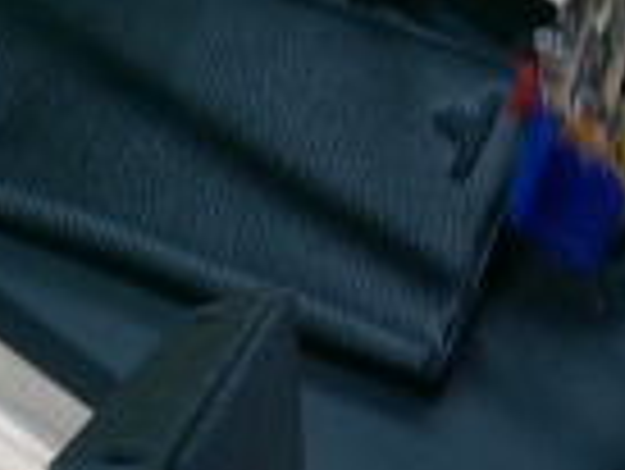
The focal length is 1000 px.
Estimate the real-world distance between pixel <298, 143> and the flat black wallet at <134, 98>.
4.6 centimeters.
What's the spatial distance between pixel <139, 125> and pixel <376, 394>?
9.5 centimeters.
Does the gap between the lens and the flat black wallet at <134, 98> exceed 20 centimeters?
Yes.
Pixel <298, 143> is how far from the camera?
27.3 centimeters.
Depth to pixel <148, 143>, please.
27.7 centimeters.
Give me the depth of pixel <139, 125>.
27.9 centimeters.
